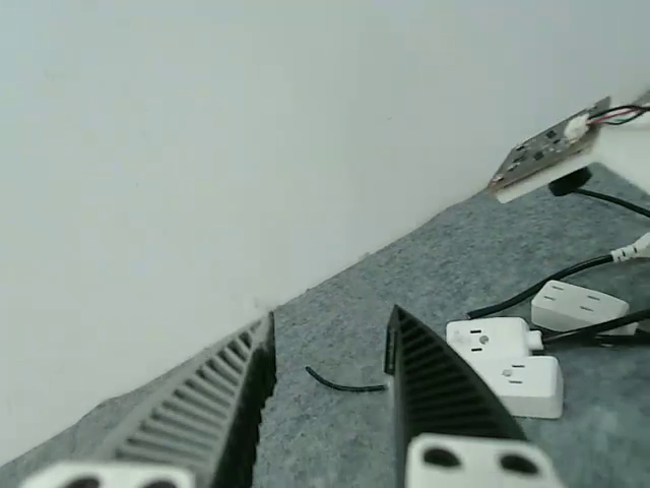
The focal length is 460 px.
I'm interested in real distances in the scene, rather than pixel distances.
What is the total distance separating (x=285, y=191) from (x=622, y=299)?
0.29 metres

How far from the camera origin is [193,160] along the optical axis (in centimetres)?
41.4

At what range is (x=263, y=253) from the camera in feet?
1.50

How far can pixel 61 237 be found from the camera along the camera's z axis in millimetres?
393

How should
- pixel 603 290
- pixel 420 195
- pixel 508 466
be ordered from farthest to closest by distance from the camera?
pixel 420 195
pixel 603 290
pixel 508 466

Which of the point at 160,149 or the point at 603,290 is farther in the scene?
the point at 160,149

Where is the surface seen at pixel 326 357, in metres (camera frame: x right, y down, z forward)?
(0.003, 0.090, 0.368)

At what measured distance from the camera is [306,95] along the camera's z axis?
43.5cm

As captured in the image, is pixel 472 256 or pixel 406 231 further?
pixel 406 231

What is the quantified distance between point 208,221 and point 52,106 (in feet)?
0.51

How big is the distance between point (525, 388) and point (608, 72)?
485 millimetres

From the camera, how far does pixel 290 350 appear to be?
39.6cm

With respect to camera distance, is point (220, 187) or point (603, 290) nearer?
point (603, 290)

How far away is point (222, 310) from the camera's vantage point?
456 millimetres

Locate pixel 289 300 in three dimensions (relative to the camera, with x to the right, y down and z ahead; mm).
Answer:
(-35, 58, 478)

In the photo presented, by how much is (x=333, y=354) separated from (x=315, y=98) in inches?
9.44

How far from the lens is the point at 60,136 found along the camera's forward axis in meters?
0.38

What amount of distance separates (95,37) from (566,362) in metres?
0.41

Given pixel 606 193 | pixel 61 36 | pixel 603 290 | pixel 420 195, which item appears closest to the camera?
pixel 603 290

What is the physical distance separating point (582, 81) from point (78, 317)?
0.60 meters

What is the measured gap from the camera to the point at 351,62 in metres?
0.44

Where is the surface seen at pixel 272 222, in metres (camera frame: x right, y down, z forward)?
(-0.050, -0.023, 0.453)

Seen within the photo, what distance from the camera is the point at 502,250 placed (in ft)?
1.32
